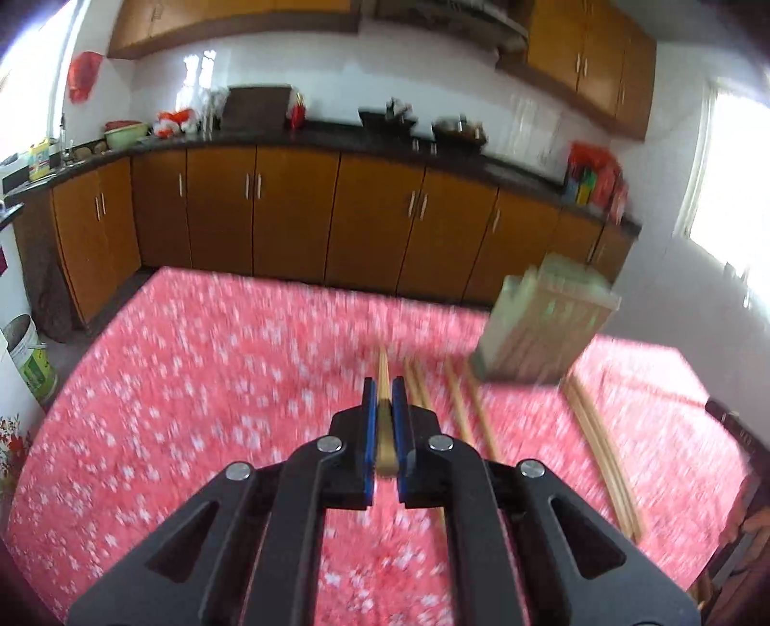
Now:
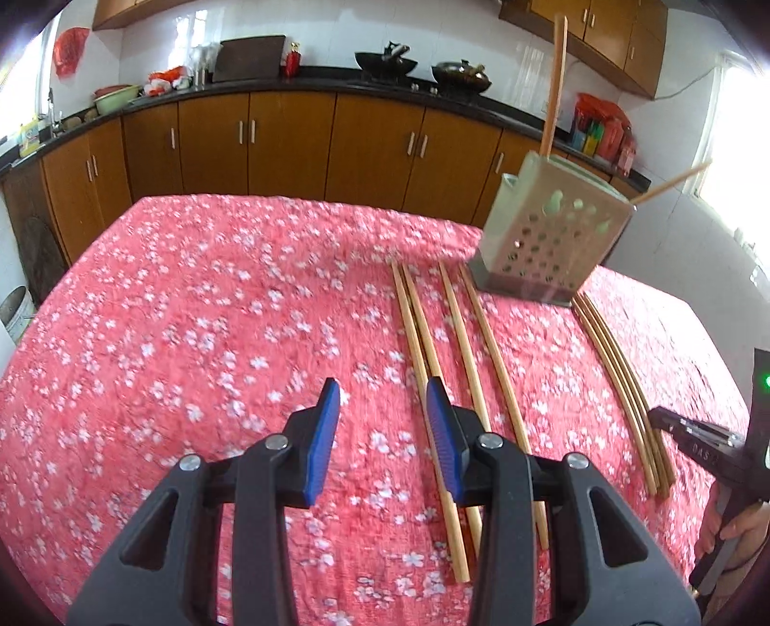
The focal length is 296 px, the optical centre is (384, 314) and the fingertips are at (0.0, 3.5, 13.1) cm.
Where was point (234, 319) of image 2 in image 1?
[275, 418]
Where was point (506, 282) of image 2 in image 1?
[504, 374]
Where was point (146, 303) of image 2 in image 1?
[187, 396]
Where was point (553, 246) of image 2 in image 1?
[546, 343]
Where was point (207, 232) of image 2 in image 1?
[234, 322]
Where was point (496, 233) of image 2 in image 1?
[496, 338]
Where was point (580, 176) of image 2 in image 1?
[571, 284]
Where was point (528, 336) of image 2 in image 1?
[520, 422]
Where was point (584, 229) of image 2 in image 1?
[575, 326]
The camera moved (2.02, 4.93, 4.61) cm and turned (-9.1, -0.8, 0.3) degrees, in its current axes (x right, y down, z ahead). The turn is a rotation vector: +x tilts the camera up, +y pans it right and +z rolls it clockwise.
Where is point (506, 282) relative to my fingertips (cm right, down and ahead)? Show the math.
Same point in image 1: (504, 374)
Lens distortion: too large to triangulate
Depth by eye ≈ 27.8 cm
Right of the camera ≈ 12.3 cm
Down from the camera ≈ -3.2 cm
From the fingertips = (right, down, depth) − fingertips = (12.3, -3.2, 27.8) − (0.0, 3.5, 13.1) = (12.3, -6.7, 14.7) cm
Would the fingertips close on that exact spot? no
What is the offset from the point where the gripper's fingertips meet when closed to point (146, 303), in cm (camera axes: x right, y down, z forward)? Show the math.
Same point in image 1: (187, 396)
Lens distortion: too large to triangulate
Depth by eye ≈ 19.0 cm
Right of the camera ≈ -20.1 cm
Down from the camera ≈ -0.9 cm
From the fingertips = (right, down, depth) − fingertips = (-20.1, -0.9, 19.0) − (0.0, 3.5, 13.1) = (-20.1, -4.4, 5.9) cm
Would the fingertips close on that exact spot? no
